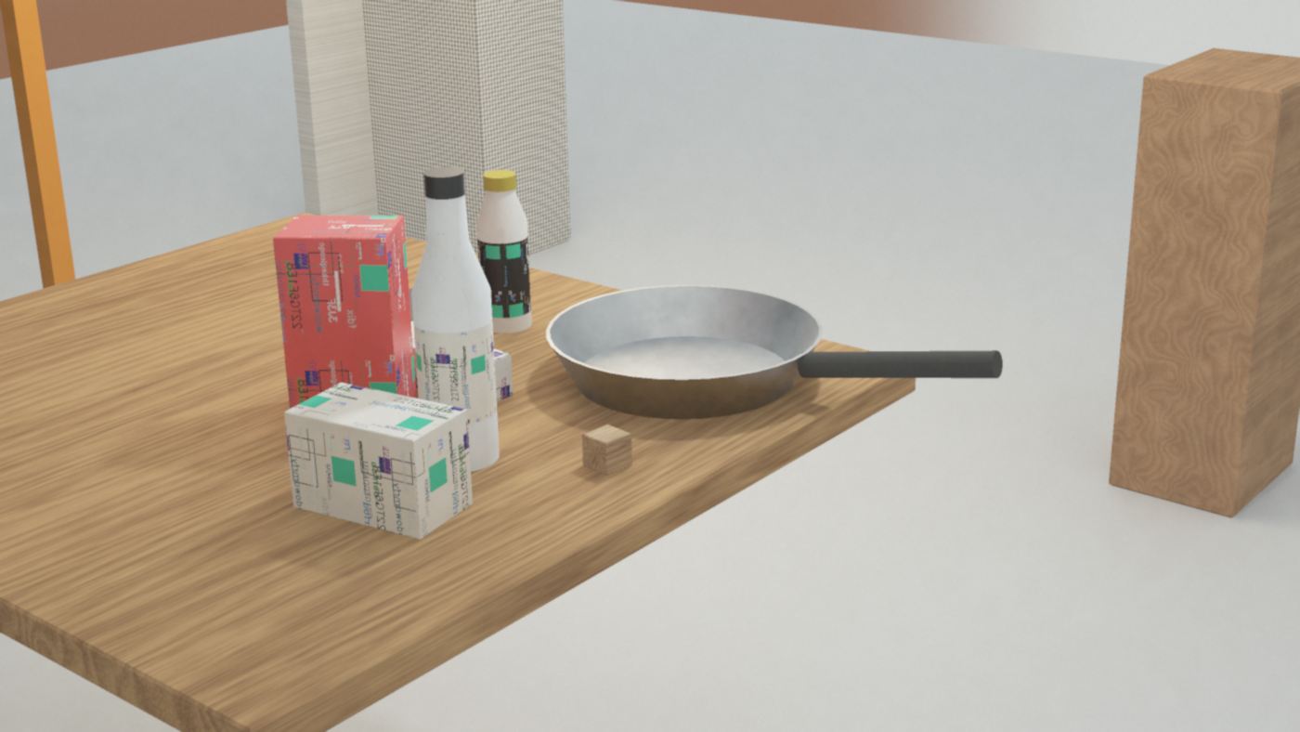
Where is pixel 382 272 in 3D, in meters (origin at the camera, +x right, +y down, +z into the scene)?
(-0.213, -0.074, 1.376)

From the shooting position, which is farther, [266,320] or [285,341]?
[266,320]

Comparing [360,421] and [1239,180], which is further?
[1239,180]

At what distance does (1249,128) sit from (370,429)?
1616mm

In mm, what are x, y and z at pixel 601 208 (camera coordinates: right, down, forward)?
(-120, -386, 4248)

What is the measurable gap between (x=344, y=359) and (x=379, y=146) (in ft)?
8.46

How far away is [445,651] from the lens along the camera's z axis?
3.701 ft

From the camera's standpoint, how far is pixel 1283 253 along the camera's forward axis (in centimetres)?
251.9

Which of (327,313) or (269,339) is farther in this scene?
(269,339)

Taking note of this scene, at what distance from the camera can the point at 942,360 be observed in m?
1.37

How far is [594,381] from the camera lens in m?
1.43

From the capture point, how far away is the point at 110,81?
580.0 cm

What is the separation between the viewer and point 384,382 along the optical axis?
1.41m

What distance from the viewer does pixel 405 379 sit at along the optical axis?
1441 millimetres

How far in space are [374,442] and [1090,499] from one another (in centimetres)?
170.0

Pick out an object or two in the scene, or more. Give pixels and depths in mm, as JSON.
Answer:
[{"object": "box", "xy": [344, 305], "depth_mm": 1389}, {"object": "bottle", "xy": [504, 253], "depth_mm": 1606}]

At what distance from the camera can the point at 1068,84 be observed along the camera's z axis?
5.50 metres

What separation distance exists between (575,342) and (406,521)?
0.35 m
